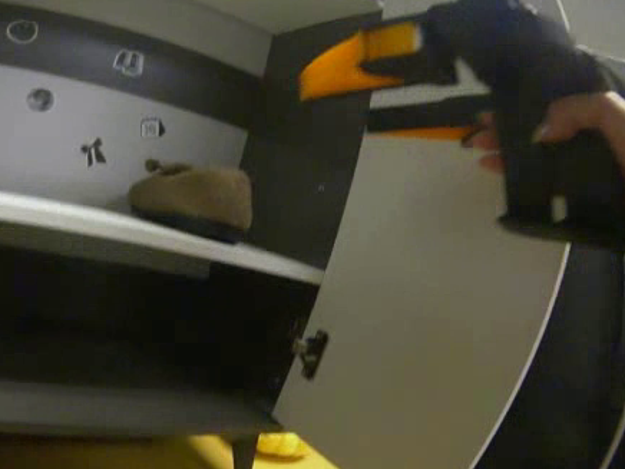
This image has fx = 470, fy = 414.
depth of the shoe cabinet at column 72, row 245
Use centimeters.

56.4cm

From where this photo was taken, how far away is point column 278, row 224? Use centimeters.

63.1cm

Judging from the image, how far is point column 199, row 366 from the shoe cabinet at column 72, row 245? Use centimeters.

26.1cm

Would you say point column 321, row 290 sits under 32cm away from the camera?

No

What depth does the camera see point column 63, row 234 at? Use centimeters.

55.6cm

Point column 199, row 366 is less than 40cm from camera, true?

No

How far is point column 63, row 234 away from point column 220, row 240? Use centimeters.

25.8cm

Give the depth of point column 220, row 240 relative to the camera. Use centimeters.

45.8cm

